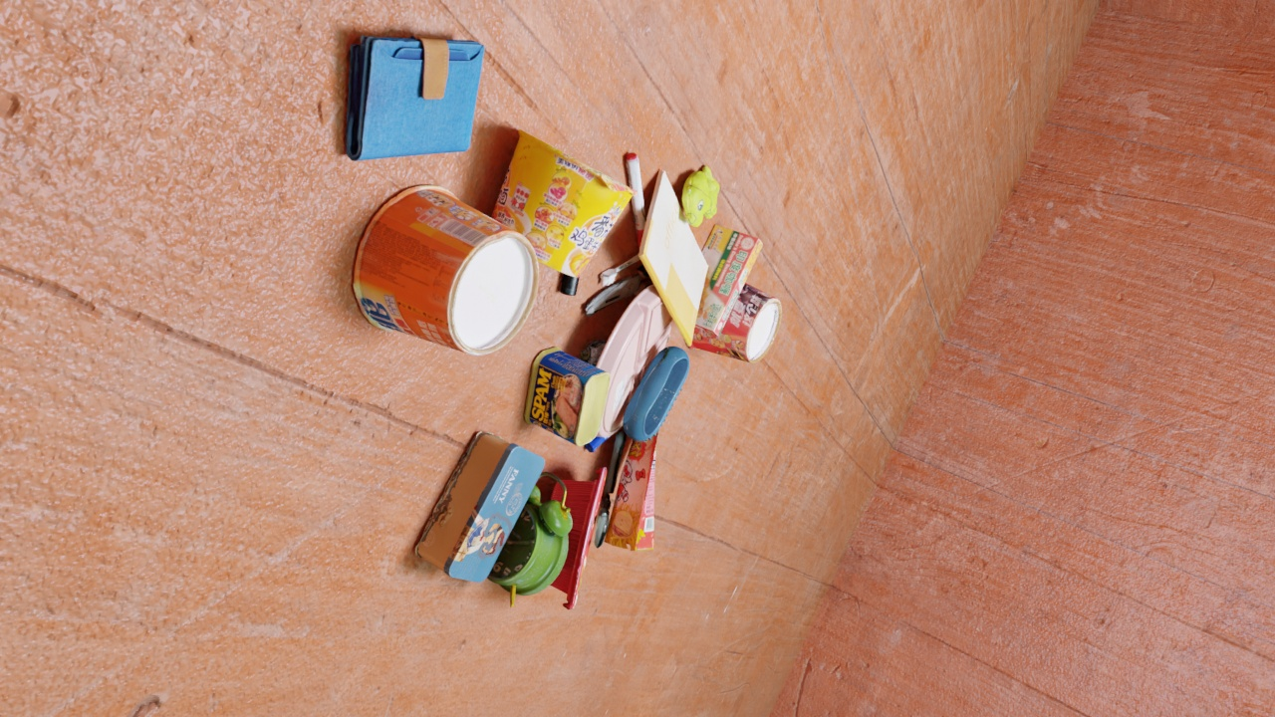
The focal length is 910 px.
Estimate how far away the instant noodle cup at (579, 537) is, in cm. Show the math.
Opposite edges: (584, 481), (571, 609)
Actual span across the line of sight ≈ 17.3 cm
Span in the image = √((584 − 571)² + (609 − 481)²) = 129 px
Depth = focal length × actual span ÷ span in the image = 910 × 17.3 ÷ 129 = 122.0 cm
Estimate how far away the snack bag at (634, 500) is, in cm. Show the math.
Opposite edges: (638, 441), (628, 549)
Actual span across the line of sight ≈ 16.0 cm
Span in the image = √((638 − 628)² + (549 − 441)²) = 108 px
Depth = focal length × actual span ÷ span in the image = 910 × 16.0 ÷ 108 = 134.8 cm
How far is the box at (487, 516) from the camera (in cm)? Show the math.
Opposite edges: (516, 444), (448, 575)
Actual span across the line of sight ≈ 17.5 cm
Span in the image = √((516 − 448)² + (575 − 444)²) = 148 px
Depth = focal length × actual span ÷ span in the image = 910 × 17.5 ÷ 148 = 107.6 cm
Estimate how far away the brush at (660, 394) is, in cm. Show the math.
Opposite edges: (680, 347), (632, 439)
Actual span across the line of sight ≈ 14.1 cm
Span in the image = √((680 − 632)² + (439 − 347)²) = 104 px
Depth = focal length × actual span ÷ span in the image = 910 × 14.1 ÷ 104 = 123.4 cm
